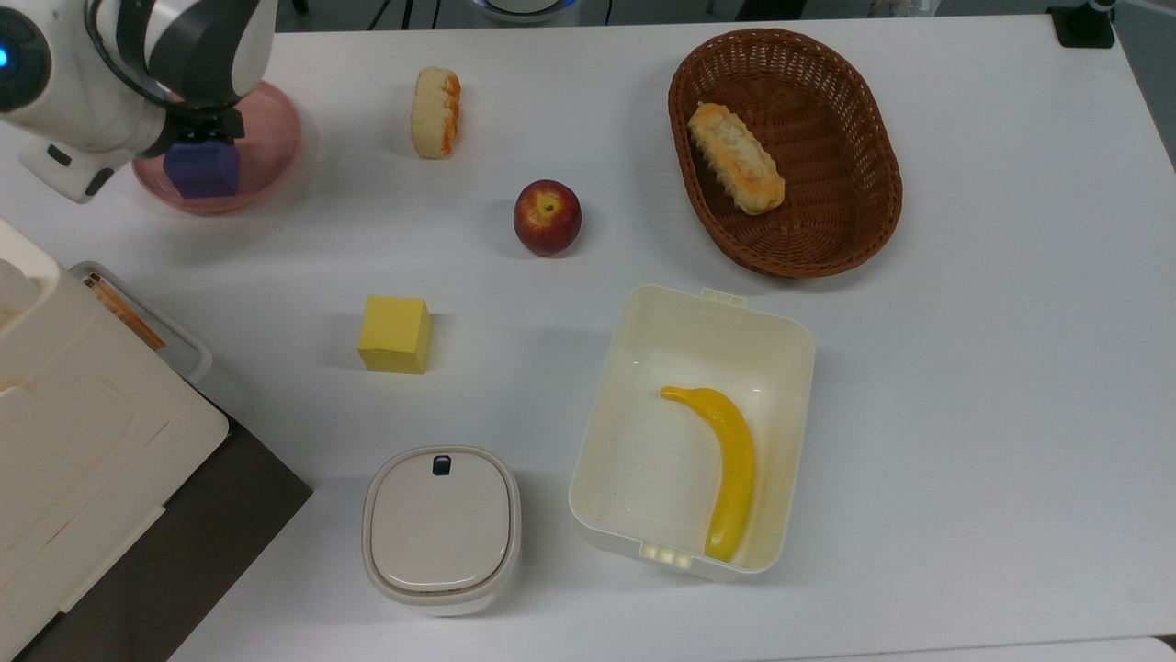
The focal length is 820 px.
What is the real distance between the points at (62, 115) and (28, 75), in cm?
3.6
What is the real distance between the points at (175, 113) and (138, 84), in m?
0.089
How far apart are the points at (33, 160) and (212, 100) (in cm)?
19.6
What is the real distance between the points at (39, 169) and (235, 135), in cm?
19.2
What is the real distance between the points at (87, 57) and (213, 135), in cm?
24.8
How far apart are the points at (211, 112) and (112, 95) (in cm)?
17.3
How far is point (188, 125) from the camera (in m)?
0.810
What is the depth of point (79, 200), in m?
0.724
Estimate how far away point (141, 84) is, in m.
0.697
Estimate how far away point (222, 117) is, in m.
0.824
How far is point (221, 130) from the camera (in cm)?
82.4
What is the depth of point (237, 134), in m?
0.854
